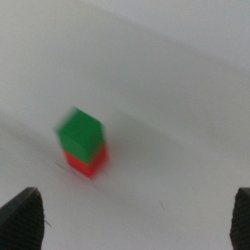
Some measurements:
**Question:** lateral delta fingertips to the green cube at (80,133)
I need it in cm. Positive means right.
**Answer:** -6.6

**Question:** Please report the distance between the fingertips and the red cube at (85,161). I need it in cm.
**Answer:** 36.1

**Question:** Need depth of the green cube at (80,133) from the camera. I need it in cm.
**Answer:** 44.9

